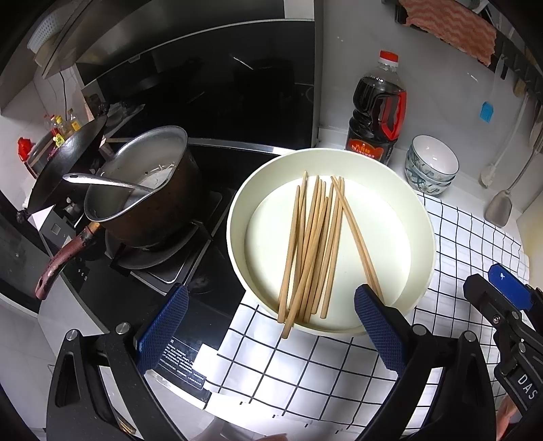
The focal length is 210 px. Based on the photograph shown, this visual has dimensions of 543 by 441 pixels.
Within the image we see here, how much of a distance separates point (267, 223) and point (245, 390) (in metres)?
0.248

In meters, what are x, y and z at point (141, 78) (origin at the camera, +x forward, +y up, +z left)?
(0.366, 0.396, 0.347)

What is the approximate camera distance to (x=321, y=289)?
0.844ft

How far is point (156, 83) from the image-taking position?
1.238 feet

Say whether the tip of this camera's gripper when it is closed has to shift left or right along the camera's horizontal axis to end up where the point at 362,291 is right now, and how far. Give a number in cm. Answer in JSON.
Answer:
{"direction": "right", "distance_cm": 4.9}

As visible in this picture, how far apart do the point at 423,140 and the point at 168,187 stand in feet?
1.550

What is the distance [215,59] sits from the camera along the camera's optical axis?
0.300m

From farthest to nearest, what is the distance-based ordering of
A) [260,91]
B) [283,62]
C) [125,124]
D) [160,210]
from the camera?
[125,124], [260,91], [283,62], [160,210]

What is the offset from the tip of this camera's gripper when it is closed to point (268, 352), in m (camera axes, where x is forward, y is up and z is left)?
(0.107, -0.130, 0.004)

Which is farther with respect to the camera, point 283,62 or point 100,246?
point 100,246

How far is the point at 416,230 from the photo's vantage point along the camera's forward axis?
0.870 ft

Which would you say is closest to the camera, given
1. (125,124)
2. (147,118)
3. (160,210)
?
(160,210)

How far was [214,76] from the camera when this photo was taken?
33.8cm

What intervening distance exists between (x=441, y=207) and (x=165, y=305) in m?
0.470

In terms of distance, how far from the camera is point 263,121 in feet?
1.324

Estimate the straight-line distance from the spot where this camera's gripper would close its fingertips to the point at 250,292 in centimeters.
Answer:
8.8

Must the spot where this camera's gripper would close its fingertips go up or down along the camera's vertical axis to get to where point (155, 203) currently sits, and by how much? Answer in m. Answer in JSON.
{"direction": "up", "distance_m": 0.063}

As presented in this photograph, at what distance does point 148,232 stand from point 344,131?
0.452 metres

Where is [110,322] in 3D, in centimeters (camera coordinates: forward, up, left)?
(26.1, -17.2, 29.0)

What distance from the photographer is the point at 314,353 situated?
0.233m

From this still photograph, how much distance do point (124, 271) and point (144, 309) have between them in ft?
0.245

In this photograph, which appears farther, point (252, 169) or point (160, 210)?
point (252, 169)

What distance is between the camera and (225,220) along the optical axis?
1.176 feet

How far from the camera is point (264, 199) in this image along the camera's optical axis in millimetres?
346

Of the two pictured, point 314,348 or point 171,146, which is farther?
point 171,146

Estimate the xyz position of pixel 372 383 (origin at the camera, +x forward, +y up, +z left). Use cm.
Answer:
(19.8, -21.3, -13.8)

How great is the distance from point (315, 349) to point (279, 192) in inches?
9.96
